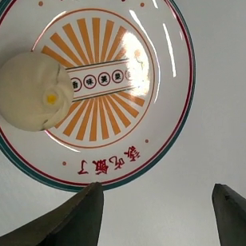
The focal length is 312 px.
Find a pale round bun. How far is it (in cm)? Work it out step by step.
Pixel: (33, 91)
Endpoints: (4, 120), (60, 64)
Size in the image = √((60 - 4)² + (120 - 64)²) = 79 px
Real size ≈ 5.7 cm
Distance from the camera = focal length · real size / size in the image = 312 · 5.7 / 79 = 22.5 cm
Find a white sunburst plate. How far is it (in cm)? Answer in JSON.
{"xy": [155, 33], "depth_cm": 29.7}
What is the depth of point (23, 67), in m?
0.217
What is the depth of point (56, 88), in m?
0.228
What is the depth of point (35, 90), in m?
0.219
